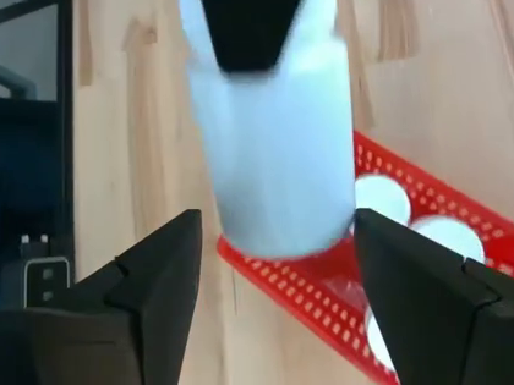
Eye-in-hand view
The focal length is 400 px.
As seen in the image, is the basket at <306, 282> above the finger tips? no
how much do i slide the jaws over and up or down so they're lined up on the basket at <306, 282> right by 2.6 cm / down by 10.3 cm
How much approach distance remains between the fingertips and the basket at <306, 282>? 11.2 cm
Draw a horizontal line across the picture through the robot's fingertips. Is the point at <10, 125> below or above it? above
